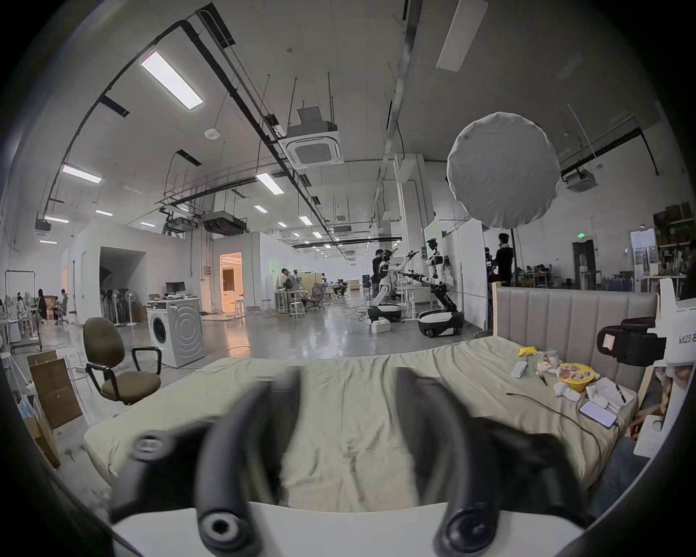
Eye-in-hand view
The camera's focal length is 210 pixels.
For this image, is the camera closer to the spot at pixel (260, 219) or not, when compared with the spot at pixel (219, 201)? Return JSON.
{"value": false}

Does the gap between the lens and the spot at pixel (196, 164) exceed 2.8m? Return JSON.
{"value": true}

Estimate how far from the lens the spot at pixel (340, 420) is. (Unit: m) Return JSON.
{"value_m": 0.60}

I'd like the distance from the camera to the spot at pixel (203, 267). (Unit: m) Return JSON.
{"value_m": 6.48}

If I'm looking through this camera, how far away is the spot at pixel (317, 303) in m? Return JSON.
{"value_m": 6.74}

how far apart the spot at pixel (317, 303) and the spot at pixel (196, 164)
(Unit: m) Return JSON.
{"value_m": 6.37}

